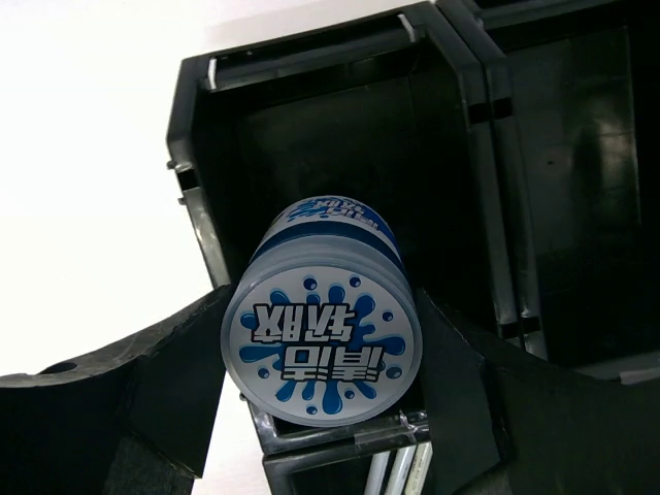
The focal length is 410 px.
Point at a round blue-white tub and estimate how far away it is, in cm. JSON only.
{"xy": [322, 345], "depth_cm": 12.8}
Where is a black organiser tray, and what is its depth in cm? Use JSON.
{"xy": [309, 57], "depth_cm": 17.9}
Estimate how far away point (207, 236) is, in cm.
16.2
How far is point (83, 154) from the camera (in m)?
0.227
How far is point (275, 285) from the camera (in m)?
0.120
